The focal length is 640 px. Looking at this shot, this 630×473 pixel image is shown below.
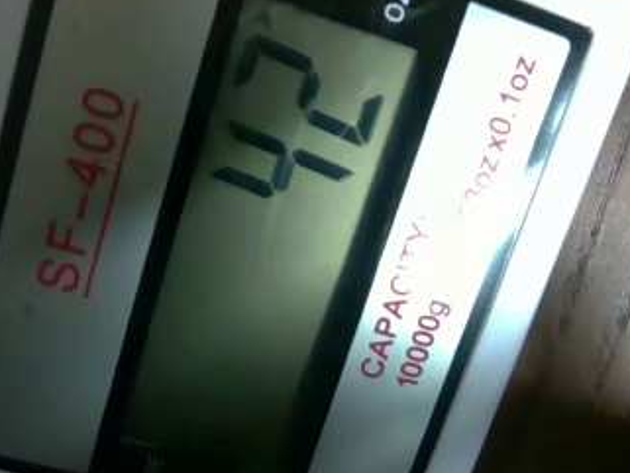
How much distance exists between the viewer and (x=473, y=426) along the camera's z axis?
7.9 centimetres

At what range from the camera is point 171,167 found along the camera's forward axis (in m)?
0.072

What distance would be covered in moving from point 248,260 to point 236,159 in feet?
0.037

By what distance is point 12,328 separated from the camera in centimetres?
7.5

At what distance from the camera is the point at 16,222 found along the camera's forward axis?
73 mm

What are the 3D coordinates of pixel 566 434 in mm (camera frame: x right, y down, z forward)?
(37, 29, 89)

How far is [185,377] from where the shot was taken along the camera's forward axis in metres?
0.076

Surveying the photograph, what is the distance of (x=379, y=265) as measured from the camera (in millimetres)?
75

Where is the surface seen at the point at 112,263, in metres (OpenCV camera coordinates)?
(-0.023, 0.003, 0.074)

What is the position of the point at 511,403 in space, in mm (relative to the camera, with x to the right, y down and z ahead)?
(28, 24, 89)

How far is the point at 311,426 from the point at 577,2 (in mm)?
58

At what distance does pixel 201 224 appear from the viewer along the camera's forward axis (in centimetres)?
7.4

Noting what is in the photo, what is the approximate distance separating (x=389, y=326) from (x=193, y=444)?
28 mm

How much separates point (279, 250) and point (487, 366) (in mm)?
30

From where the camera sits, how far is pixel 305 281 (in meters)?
0.075

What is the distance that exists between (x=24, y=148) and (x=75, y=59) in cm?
1.1

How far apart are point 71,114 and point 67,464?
4.1cm

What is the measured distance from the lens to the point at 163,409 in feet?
0.253
